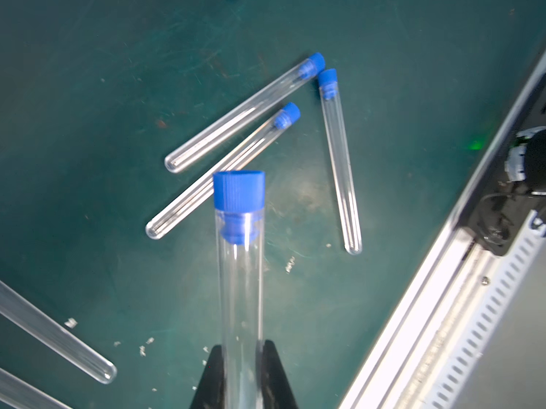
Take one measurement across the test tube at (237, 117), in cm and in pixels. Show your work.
Physical size ≈ 16.4 cm
Opposite edges: (166, 168), (323, 58)
Size in the image = √((323 - 166)² + (168 - 58)²) = 192 px
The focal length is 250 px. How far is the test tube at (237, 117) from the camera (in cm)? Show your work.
Depth = focal length · physical size / size in the image = 250 · 16.4 / 192 = 21.4 cm
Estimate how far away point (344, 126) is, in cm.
23.3
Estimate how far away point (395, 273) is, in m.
0.258
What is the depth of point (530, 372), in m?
0.305
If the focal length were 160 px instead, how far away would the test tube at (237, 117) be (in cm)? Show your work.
Depth = focal length · physical size / size in the image = 160 · 16.4 / 192 = 13.7 cm
